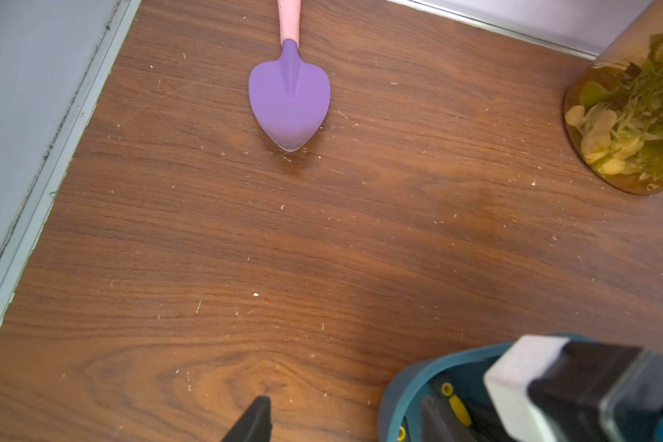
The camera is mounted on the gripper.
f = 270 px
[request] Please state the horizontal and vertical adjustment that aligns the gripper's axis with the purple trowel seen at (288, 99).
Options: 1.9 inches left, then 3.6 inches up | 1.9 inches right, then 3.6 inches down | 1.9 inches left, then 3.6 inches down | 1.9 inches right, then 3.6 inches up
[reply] 1.9 inches left, then 3.6 inches up
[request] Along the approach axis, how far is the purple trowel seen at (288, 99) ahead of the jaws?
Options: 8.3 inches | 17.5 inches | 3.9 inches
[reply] 8.3 inches
